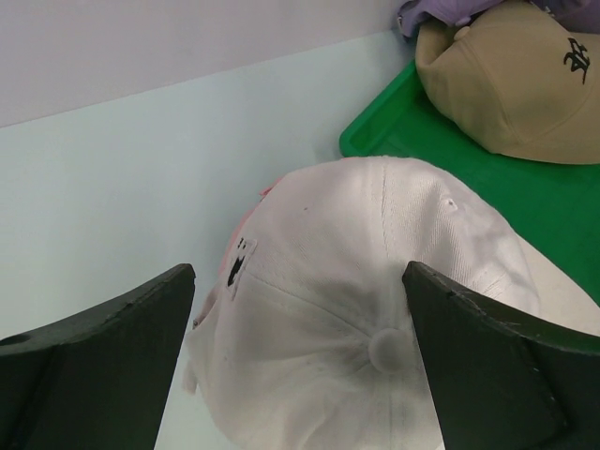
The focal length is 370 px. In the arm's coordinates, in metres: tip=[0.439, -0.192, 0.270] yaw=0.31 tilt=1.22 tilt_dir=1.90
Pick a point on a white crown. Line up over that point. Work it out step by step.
White crown: at (375, 309)
Spot straight below the gripper: (298, 271)
Offset right in the image ≈ 0.031 m
Offset up in the image ≈ -0.015 m
Image right, in the arm's axes = (cos(yaw), sin(yaw)) = (cos(0.31), sin(0.31)) = (0.952, 0.305)
Image up, in the arm's axes = (-sin(yaw), cos(yaw)) = (-0.305, 0.952)
Move = offset right · image right + offset up · image up = 0.031 · (0.952, 0.305) + (-0.015) · (-0.305, 0.952) = (0.034, -0.005) m
Target = tip + move = (0.439, -0.192) + (0.034, -0.005) = (0.473, -0.197) m
Distance to move = √(0.034² + (-0.005)²) = 0.034 m
Lined up before the move (within 0.02 m)? 0.034 ≥ 0.02, so no
